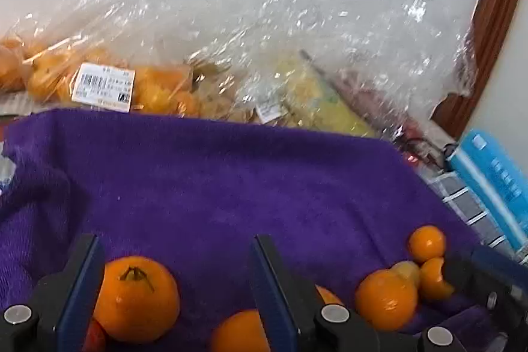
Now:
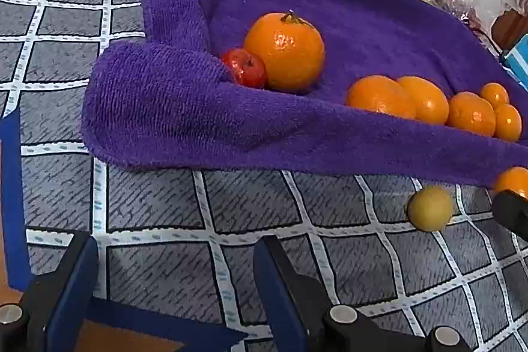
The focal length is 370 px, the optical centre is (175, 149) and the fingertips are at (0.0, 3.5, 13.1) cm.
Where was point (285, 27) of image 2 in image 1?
[125, 289]
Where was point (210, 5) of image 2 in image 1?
[67, 227]
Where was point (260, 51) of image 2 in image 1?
[101, 319]
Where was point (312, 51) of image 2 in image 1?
[162, 305]
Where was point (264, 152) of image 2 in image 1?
out of view
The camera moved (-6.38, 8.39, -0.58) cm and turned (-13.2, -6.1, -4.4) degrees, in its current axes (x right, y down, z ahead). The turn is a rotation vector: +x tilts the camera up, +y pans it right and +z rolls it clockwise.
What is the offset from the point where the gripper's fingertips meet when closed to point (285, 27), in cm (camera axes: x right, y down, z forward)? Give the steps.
In image 1: (125, 289)
Lens distortion: too large to triangulate
Depth by eye ≈ 17.2 cm
Right of the camera ≈ 5.5 cm
Down from the camera ≈ -6.1 cm
From the fingertips = (right, down, depth) − fingertips = (5.5, -6.1, 17.2) − (0.0, 3.5, 13.1) = (5.5, -9.6, 4.1) cm
Between the fingers? no
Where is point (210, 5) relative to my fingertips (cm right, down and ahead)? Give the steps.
In image 1: (67, 227)
Lens distortion: too large to triangulate
Depth by eye ≈ 22.2 cm
Right of the camera ≈ 2.2 cm
Down from the camera ≈ -9.2 cm
From the fingertips = (right, down, depth) − fingertips = (2.2, -9.2, 22.2) − (0.0, 3.5, 13.1) = (2.2, -12.7, 9.1) cm
Between the fingers? no
